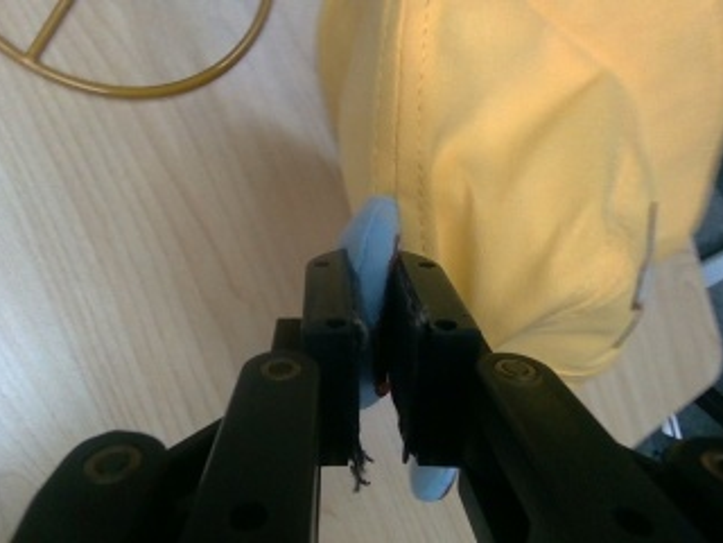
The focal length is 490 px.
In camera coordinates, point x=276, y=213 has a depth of 263 millimeters.
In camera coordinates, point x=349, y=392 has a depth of 80 millimeters.
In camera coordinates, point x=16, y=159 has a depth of 210 millimeters.
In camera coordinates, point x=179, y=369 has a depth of 242 millimeters.
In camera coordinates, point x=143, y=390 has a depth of 234 millimeters.
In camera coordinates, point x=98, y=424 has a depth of 225 millimeters.
